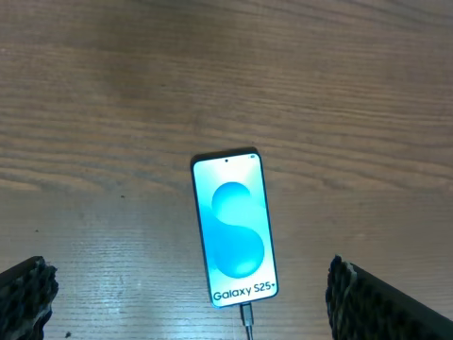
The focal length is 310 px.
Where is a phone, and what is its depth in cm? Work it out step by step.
Location: (232, 209)
Edge pixels: (224, 151), (245, 301)
Size in pixels = √((245 - 224)² + (301 - 151)²) = 151 px
True size ≈ 15.9 cm
Depth = focal length × true size / size in pixels = 310 × 15.9 / 151 = 32.6 cm
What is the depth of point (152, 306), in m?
0.317
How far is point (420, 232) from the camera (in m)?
0.364
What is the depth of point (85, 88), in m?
0.306
